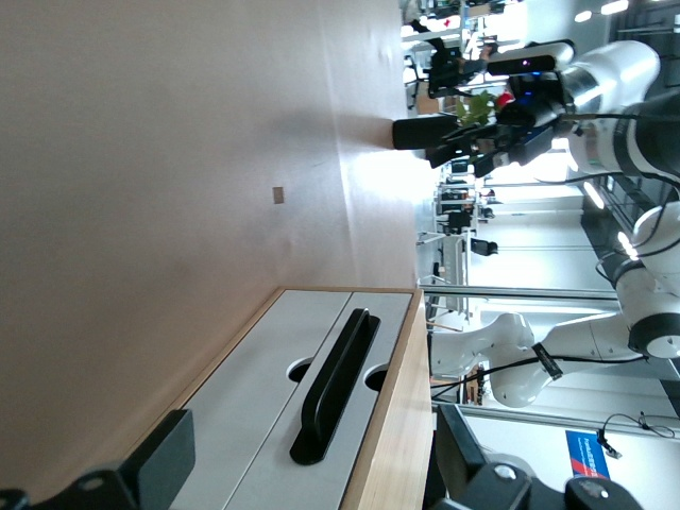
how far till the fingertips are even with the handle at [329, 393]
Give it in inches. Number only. 7.5
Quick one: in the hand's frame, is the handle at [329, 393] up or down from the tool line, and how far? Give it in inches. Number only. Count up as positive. -2.8
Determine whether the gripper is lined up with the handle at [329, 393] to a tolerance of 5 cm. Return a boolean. false
